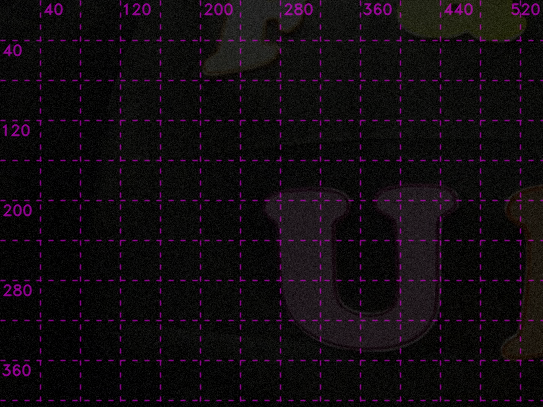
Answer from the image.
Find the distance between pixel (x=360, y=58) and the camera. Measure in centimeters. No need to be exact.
Roughly 60 cm.
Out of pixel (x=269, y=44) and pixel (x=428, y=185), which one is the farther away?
Pixel (x=269, y=44).
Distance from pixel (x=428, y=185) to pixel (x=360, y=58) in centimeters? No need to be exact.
Roughly 28 cm.
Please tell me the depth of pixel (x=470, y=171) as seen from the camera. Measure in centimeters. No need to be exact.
Roughly 51 cm.
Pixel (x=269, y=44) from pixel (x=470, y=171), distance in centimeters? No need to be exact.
Roughly 45 cm.
